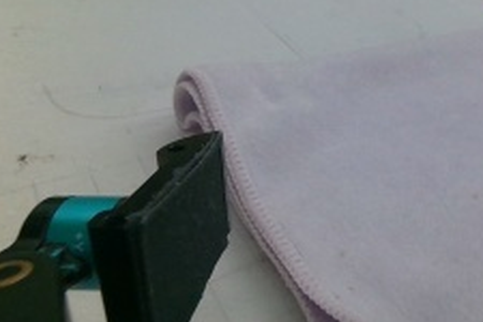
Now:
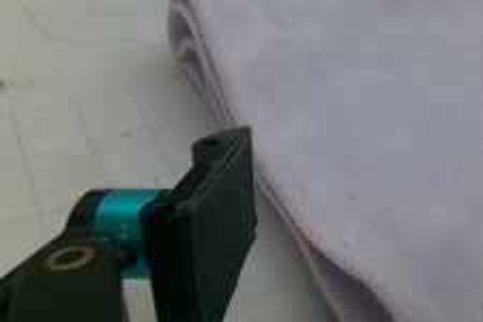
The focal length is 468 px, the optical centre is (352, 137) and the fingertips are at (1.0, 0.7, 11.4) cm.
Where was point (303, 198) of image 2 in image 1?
[300, 256]
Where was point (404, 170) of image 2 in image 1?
[391, 227]
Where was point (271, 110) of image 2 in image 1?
[269, 176]
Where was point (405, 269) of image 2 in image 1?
[393, 317]
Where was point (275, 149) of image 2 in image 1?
[274, 212]
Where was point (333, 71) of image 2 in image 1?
[325, 138]
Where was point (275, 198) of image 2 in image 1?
[274, 256]
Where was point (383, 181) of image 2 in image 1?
[371, 238]
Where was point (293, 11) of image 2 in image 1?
[287, 84]
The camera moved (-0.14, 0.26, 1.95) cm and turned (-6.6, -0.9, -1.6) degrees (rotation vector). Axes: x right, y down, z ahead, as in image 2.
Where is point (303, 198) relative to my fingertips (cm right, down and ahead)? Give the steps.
Same point in image 1: (300, 256)
Lens distortion: small
Without the rotation = (300, 256) rotated by (6.6, 0.9, 1.6) degrees = (306, 199)
Parallax in x = 306 - 303 = 3 px, too small to triangulate
Depth by eye ≈ 13.9 cm
Right of the camera = (x - centre x) × depth / focal length = (303 - 352) × 13.9 / 468 = -1.5 cm
Down from the camera = (y - centre y) × depth / focal length = (198 - 137) × 13.9 / 468 = 1.8 cm
Offset = (right, down, depth) - fingertips = (-1.5, 1.8, 13.9) - (1.0, 0.7, 11.4) = (-2.5, 1.1, 2.5) cm
Between the fingers? no
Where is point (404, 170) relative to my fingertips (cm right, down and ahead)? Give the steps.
Same point in image 1: (391, 227)
Lens distortion: small
Without the rotation = (391, 227) rotated by (6.6, 0.9, 1.6) degrees = (396, 173)
Parallax in x = 396 - 404 = -8 px, too small to triangulate
Depth by eye ≈ 16.8 cm
Right of the camera = (x - centre x) × depth / focal length = (404 - 352) × 16.8 / 468 = 1.9 cm
Down from the camera = (y - centre y) × depth / focal length = (170 - 137) × 16.8 / 468 = 1.2 cm
Offset = (right, down, depth) - fingertips = (1.9, 1.2, 16.8) - (1.0, 0.7, 11.4) = (0.9, 0.5, 5.4) cm
Between the fingers? no
